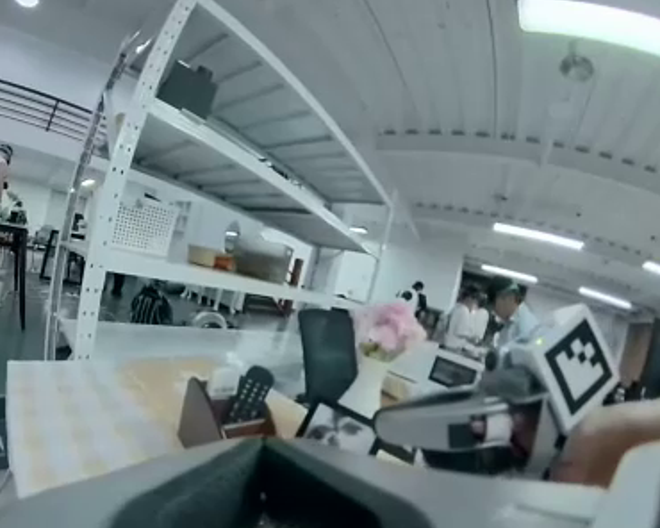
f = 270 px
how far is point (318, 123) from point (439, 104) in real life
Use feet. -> My estimate is 5.5 feet.
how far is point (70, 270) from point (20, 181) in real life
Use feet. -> My estimate is 8.1 feet.
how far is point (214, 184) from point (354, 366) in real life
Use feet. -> My estimate is 3.8 feet.
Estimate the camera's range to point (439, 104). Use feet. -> It's 7.7 feet away.
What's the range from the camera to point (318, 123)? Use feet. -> About 4.3 feet from the camera.
